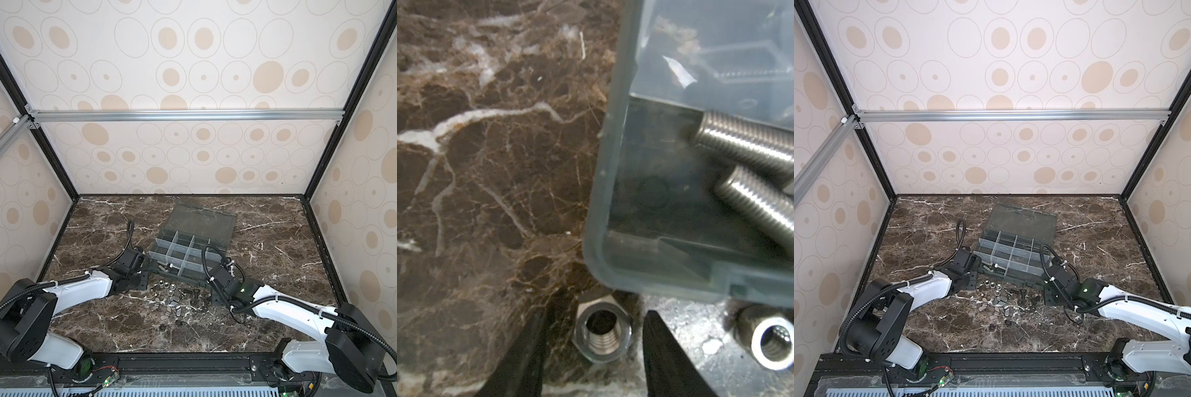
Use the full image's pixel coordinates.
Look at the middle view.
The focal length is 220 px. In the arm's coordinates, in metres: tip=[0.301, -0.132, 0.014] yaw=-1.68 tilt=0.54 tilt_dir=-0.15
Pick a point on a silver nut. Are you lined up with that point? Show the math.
Silver nut: at (602, 338)
Going straight down, the gripper lands at: (592, 320)
Offset right in the picture: about 0.005 m
Offset up in the picture: about -0.008 m
Picture right, in the arm's axes = (cos(yaw), sin(yaw)) = (cos(-1.68), sin(-1.68)) = (-0.109, -0.994)
Picture up, in the arm's axes = (-sin(yaw), cos(yaw)) = (0.994, -0.109)
Move = offset right * picture right + offset up * picture up = 0.005 * (-0.109, -0.994) + (-0.008) * (0.994, -0.109) = (-0.008, -0.004) m
Goal = tip + move = (0.301, -0.132) + (-0.008, -0.004) = (0.293, -0.136) m
Distance to move = sqrt((-0.008)^2 + (-0.004)^2) = 0.009 m
Lined up (within 0.02 m)? 0.009 < 0.02, so yes
